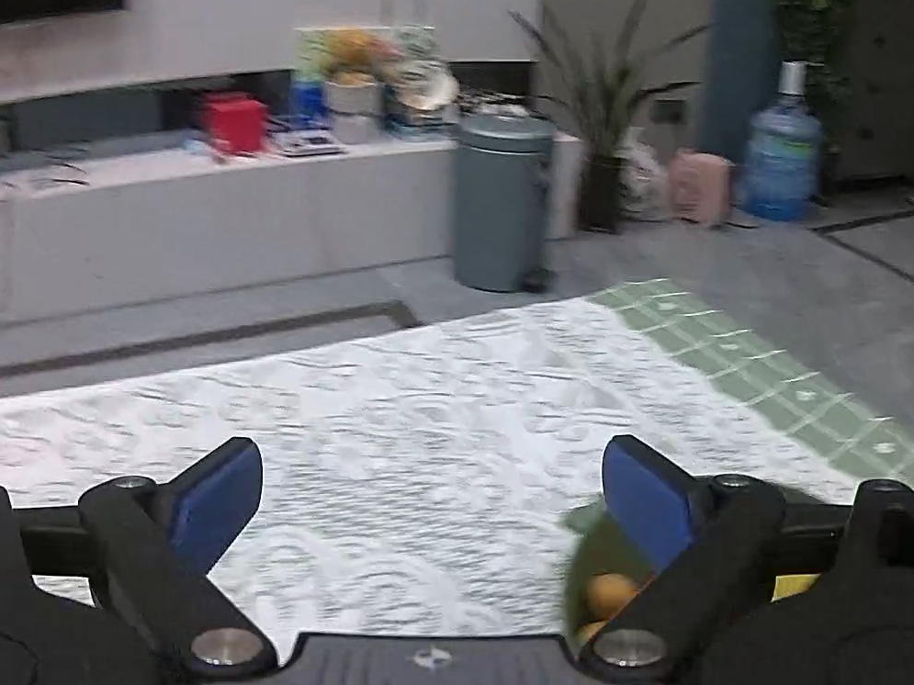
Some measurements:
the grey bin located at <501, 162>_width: 231 mm.
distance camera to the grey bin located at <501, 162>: 1570 mm.
